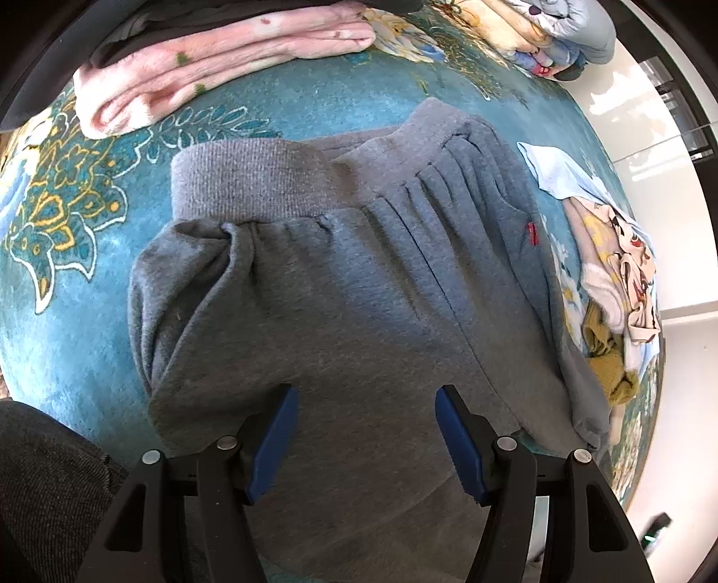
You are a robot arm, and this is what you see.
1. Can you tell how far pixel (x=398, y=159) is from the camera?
17.2 cm
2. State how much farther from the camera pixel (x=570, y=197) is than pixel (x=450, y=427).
22.4 cm
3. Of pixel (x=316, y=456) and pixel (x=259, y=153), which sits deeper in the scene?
Pixel (x=316, y=456)
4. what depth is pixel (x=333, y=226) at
14.2 cm
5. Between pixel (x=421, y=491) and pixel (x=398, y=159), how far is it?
22.5 cm
